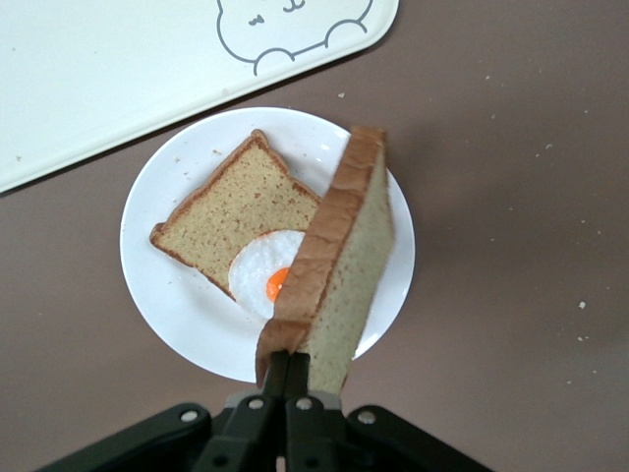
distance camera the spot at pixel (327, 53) 277 mm, roughly.
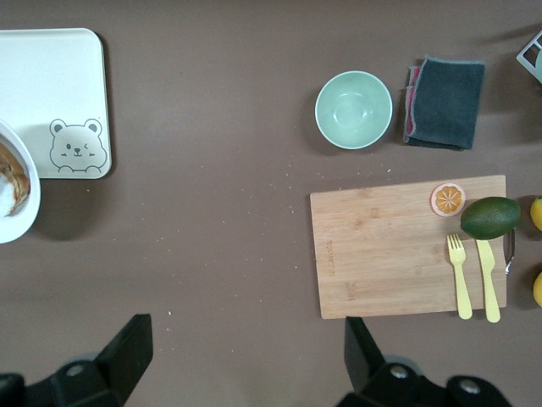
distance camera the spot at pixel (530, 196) 557 mm, roughly.
